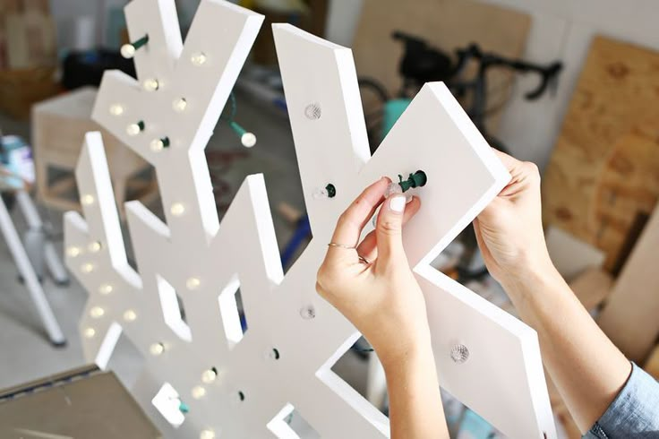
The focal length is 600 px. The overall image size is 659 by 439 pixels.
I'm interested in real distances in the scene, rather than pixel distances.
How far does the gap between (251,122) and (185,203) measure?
351 cm

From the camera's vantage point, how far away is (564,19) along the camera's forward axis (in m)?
2.71

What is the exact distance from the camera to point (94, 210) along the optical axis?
1.08 metres

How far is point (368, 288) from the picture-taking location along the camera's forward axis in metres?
0.59

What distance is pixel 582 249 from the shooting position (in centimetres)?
270

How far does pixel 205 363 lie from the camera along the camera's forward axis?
98cm

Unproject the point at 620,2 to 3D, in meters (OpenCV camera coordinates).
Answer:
(1.21, -0.91, 2.50)

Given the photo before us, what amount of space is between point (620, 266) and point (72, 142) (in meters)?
2.51

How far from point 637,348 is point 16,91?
3726mm

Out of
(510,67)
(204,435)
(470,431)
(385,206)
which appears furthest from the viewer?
(510,67)

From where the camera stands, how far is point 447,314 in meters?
0.64

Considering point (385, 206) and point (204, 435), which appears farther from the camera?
point (204, 435)

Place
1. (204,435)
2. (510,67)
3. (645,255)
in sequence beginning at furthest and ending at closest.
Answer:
(510,67), (645,255), (204,435)

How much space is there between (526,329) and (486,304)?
5 cm

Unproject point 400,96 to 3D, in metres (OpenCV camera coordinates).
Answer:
(0.39, -0.68, 3.30)

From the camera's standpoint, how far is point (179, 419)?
1.08 m

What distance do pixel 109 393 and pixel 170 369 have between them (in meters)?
0.16

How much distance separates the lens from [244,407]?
0.92 meters

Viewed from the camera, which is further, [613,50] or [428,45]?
[428,45]

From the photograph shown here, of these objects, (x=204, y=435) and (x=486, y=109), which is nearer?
(x=204, y=435)

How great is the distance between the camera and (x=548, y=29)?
2781 mm

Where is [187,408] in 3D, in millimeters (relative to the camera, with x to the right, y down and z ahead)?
(-252, 336, 1062)

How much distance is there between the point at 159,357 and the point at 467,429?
97 cm
